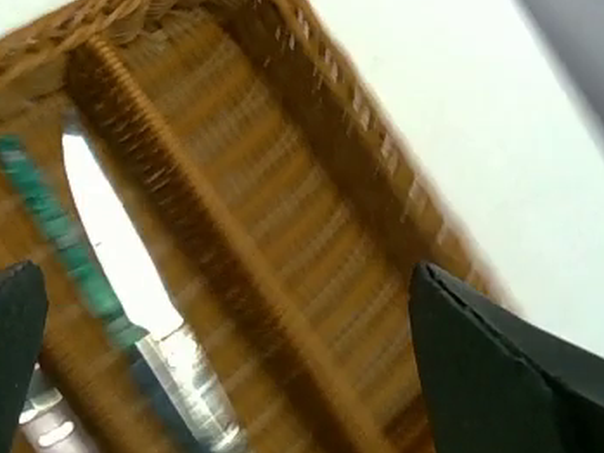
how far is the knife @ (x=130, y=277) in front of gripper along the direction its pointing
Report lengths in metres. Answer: 0.10
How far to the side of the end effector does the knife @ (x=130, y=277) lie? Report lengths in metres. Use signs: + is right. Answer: -0.05
